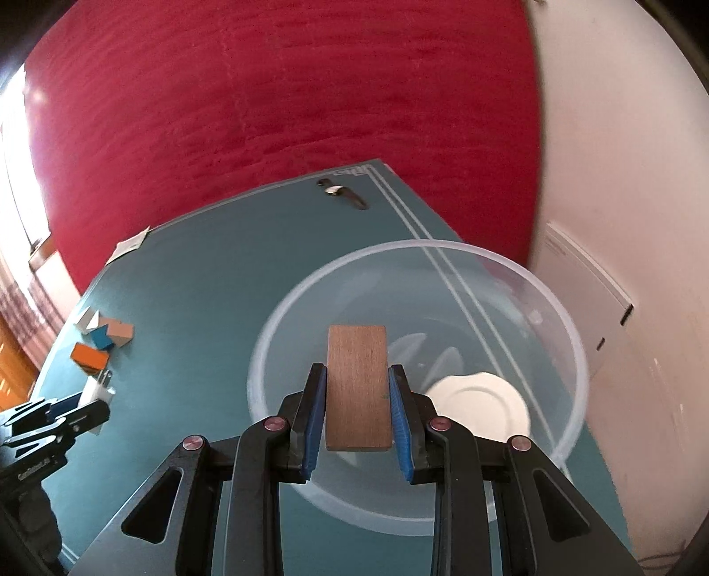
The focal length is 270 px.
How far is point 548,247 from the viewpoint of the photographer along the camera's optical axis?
70.2 centimetres

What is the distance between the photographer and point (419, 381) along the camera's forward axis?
178 mm

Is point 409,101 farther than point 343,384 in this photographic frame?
Yes

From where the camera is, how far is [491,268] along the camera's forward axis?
21.5 centimetres

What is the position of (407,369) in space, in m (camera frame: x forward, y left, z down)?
(0.188, -0.036, 0.049)

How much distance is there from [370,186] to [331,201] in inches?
3.14

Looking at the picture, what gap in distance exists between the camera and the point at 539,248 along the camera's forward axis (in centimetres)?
75.4

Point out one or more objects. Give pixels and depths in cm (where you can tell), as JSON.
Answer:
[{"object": "brown wooden block", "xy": [356, 385], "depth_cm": 11.8}, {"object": "clear plastic bowl", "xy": [572, 355]}]

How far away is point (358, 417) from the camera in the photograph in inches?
4.29

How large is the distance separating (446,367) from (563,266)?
746 millimetres

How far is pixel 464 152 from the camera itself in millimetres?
588

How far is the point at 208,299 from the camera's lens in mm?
297

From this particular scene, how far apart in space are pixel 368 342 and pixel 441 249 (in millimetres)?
144

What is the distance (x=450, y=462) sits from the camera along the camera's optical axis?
0.200ft

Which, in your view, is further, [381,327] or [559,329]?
[559,329]

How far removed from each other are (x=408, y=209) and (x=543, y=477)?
14.53 inches

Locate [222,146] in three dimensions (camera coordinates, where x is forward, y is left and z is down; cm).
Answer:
(52.6, 31.9, -37.0)

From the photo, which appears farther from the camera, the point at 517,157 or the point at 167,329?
the point at 517,157
